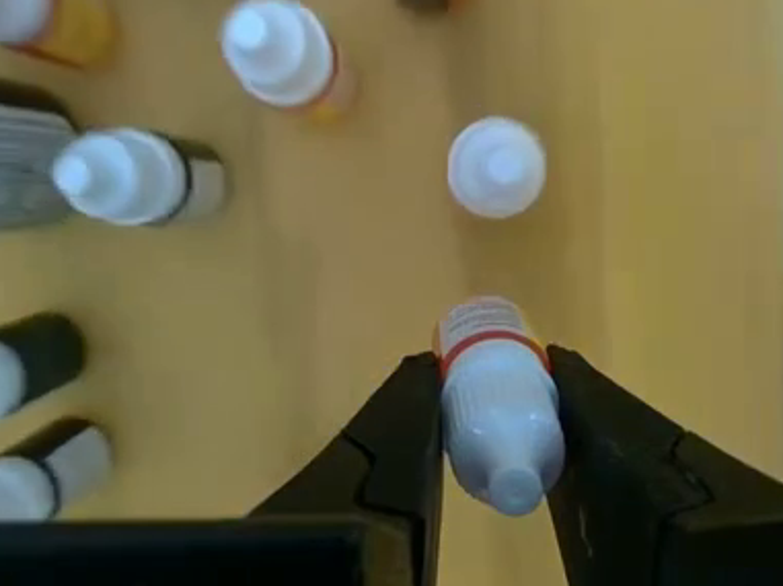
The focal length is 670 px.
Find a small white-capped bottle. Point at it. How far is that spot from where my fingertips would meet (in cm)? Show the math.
Where the fingertips would meet: at (482, 369), depth ~ 11.0 cm
Small white-capped bottle: at (494, 161), depth ~ 10.8 cm
Forward = object depth - fingertip depth = 10.8 - 11.0 = -0.2 cm
Right of the fingertips ~ 0.2 cm
Down from the fingertips ~ -3.4 cm
Straight-line distance = sqrt(forward**2 + right**2 + down**2) = sqrt((-0.2)**2 + 0.2**2 + (-3.4)**2) = 3.4 cm
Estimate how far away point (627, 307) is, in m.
0.153
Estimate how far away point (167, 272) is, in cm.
15.8
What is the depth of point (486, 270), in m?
0.154
